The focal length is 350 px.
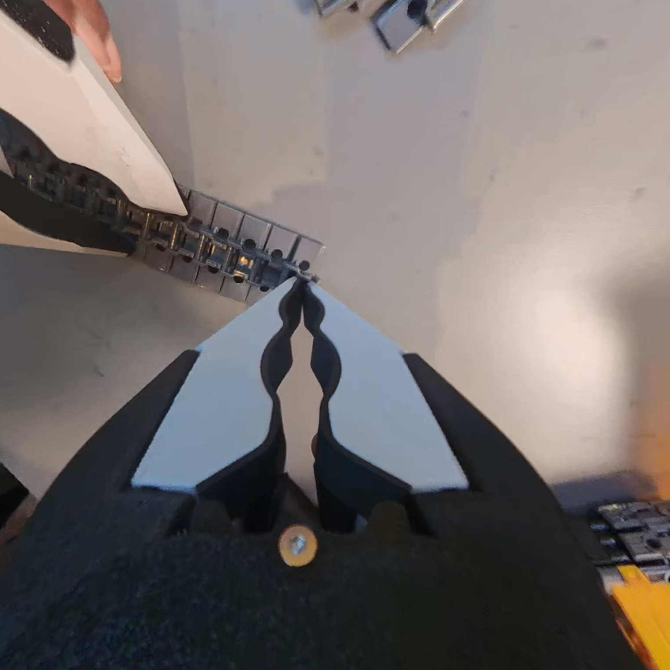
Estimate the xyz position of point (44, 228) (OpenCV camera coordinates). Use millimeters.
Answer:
(-98, -36, 107)

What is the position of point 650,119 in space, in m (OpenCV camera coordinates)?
(0.108, -0.075, 0.130)

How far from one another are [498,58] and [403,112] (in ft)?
0.110

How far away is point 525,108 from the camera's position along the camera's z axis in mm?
127

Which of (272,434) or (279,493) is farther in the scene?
(279,493)

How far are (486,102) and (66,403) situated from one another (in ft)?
0.809

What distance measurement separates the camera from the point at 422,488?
2.62 inches

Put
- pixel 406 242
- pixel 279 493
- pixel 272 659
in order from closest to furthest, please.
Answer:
pixel 272 659 → pixel 406 242 → pixel 279 493

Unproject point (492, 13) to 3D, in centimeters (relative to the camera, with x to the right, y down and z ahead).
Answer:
(5.0, -10.4, 11.4)

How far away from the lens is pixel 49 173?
12.7cm

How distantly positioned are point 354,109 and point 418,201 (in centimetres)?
4.2

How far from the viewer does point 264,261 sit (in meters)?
0.147

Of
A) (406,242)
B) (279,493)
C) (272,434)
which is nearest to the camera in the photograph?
(272,434)

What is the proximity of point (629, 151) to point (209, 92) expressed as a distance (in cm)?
15.4

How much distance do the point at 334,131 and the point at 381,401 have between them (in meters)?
0.103

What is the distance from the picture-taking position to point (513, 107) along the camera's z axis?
5.00 inches

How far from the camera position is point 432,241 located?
14.9 centimetres

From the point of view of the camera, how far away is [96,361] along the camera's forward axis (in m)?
0.175

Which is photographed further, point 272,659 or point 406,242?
point 406,242

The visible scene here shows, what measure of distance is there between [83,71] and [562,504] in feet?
0.950

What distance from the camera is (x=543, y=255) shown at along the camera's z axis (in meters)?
0.153

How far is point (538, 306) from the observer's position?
0.164 metres

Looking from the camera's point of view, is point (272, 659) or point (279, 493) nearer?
point (272, 659)
